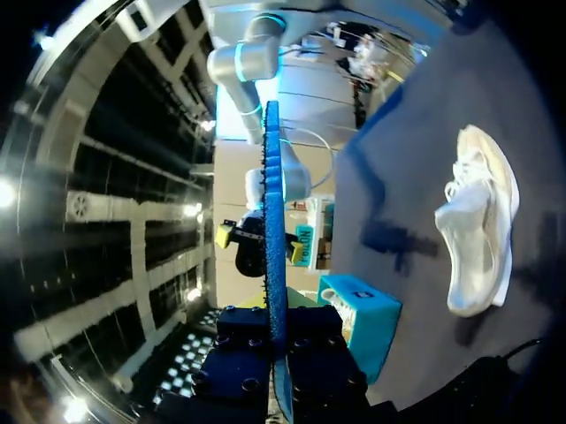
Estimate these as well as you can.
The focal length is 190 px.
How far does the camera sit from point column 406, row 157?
0.41 m.
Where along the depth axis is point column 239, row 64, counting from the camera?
0.34 m.
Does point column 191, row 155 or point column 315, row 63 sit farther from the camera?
Point column 191, row 155.
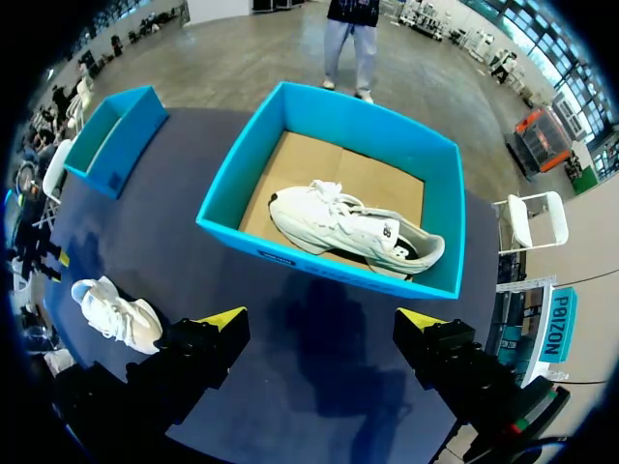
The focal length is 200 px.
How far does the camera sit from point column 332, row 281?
0.36 m.
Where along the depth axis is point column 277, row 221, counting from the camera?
0.33 m.
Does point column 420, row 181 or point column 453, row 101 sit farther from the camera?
Point column 453, row 101.
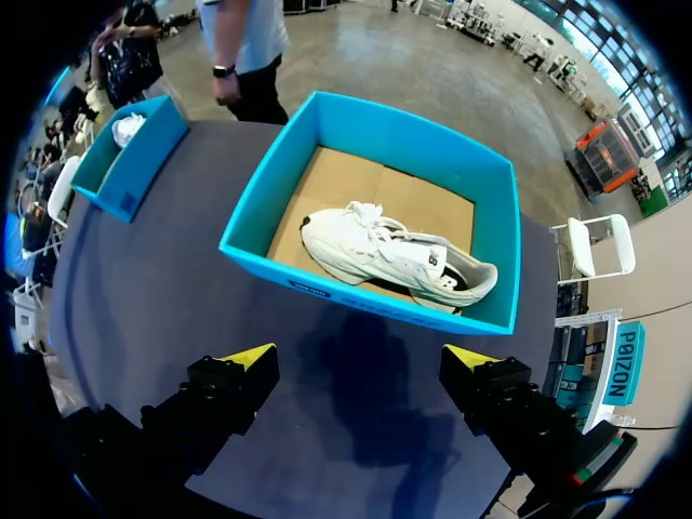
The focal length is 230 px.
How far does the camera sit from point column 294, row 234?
0.37 m.
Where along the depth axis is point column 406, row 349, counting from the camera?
0.35 m.
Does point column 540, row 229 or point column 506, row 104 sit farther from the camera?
Point column 506, row 104.
